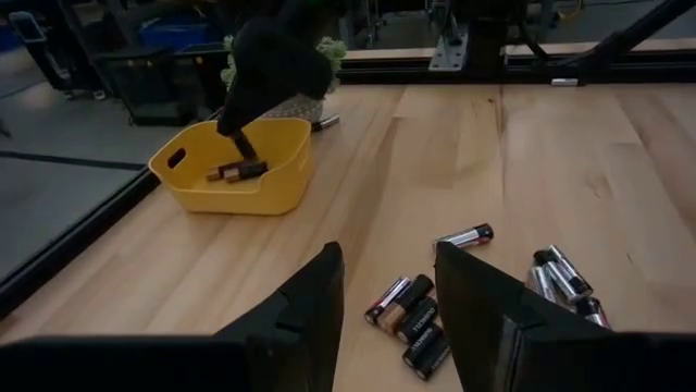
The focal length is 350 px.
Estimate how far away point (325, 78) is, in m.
0.231
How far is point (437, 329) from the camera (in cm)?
22.5
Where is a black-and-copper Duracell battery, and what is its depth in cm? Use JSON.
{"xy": [375, 310], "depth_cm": 24.3}
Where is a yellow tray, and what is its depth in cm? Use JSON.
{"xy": [199, 150], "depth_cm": 40.8}
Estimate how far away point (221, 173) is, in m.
0.407
